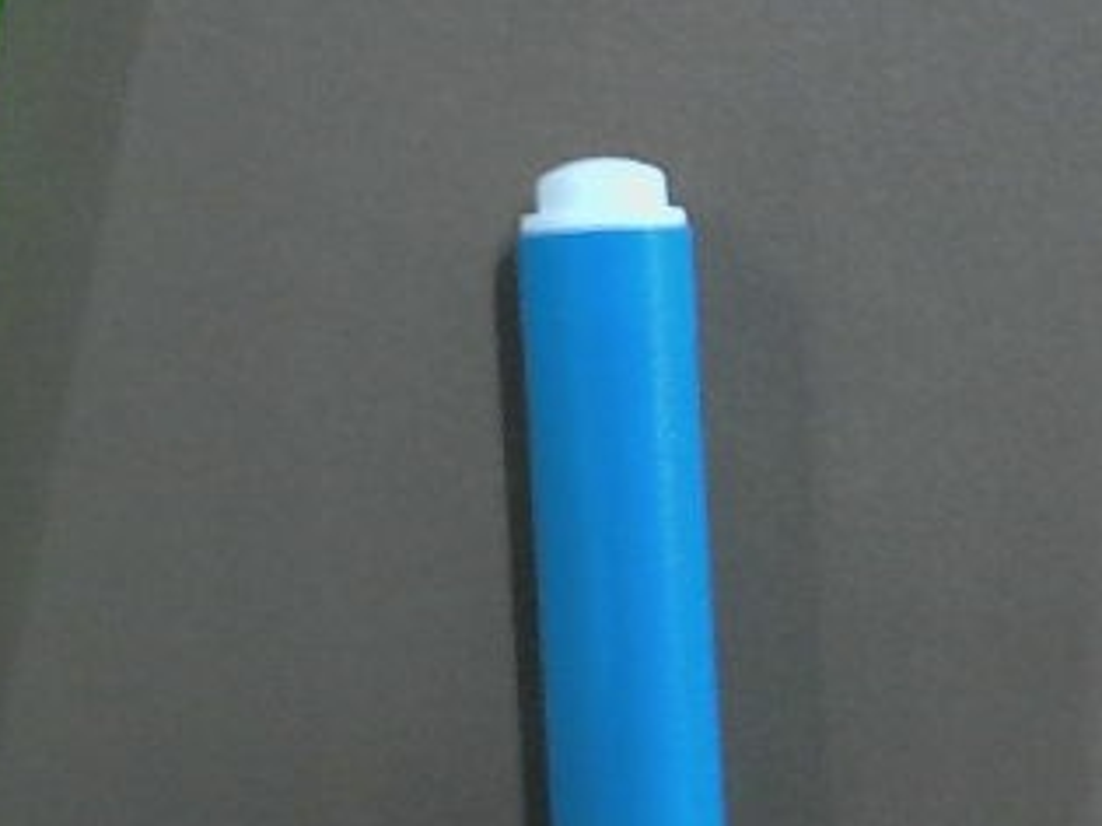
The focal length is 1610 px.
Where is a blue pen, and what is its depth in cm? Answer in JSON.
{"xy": [606, 253], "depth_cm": 14.1}
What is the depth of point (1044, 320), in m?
0.152
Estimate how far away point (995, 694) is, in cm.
15.1
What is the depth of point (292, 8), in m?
0.157
